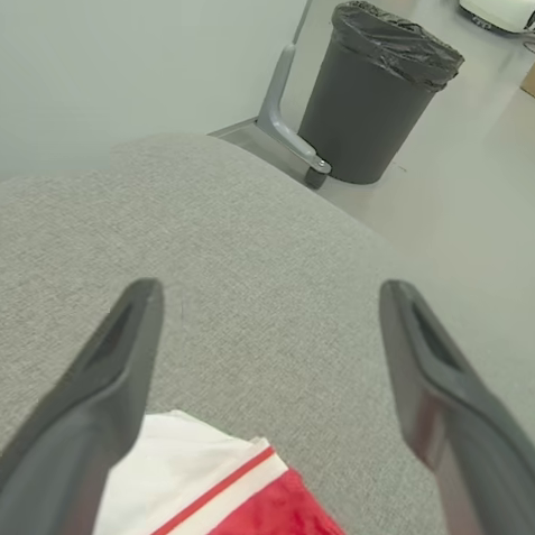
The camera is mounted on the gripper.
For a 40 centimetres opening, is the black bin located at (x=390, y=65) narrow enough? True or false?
True.
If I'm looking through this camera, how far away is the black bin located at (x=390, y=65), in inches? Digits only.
42.5
